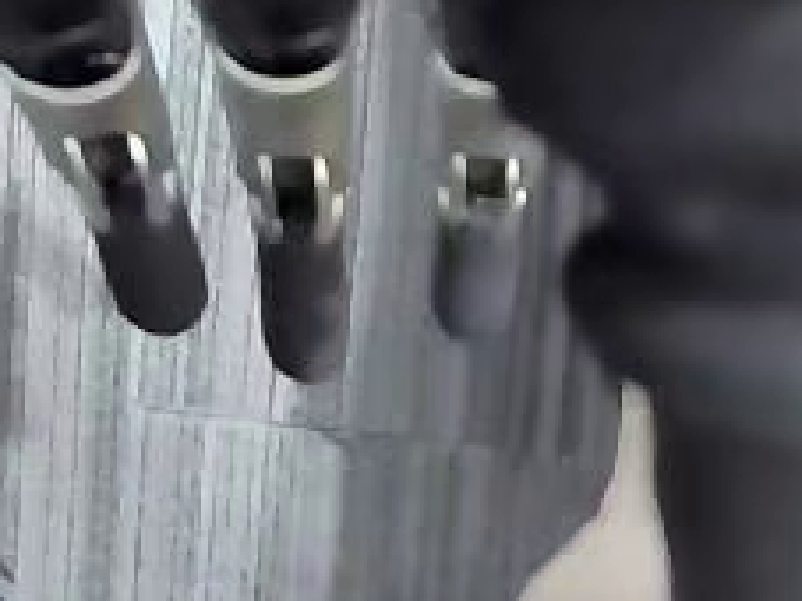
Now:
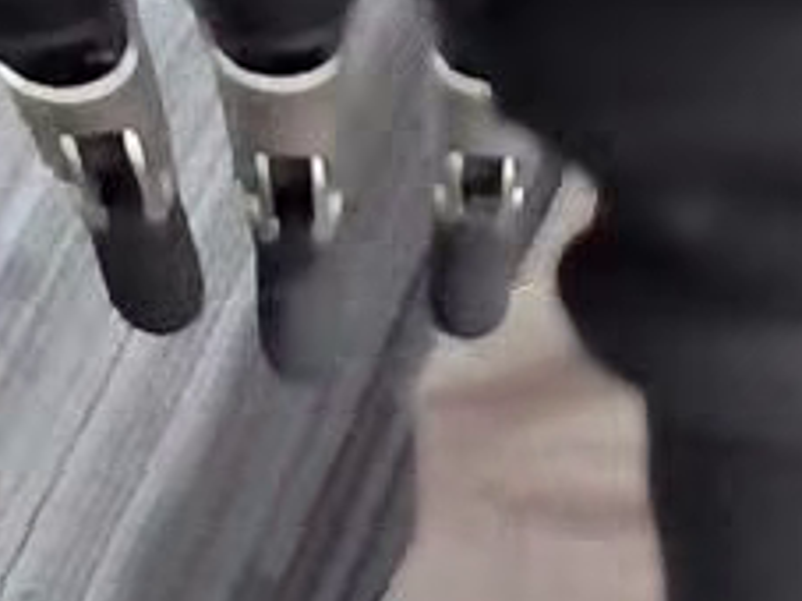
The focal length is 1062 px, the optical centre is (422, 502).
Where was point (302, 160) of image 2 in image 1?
on the gripper
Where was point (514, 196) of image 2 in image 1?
on the gripper
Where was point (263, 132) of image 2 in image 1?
on the gripper
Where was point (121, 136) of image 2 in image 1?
on the gripper
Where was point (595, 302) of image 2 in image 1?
on the gripper
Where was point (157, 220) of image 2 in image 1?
on the gripper
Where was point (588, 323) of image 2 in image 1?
on the gripper
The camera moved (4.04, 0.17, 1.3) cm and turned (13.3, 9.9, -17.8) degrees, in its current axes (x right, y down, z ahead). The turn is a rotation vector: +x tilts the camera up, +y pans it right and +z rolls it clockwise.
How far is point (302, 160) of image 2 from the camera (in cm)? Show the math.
Same point in image 1: it moves with the camera, so can't triangulate
Depth by eye ≈ 13.6 cm
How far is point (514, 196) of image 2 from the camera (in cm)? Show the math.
Same point in image 1: it moves with the camera, so can't triangulate
Depth by eye ≈ 14.3 cm
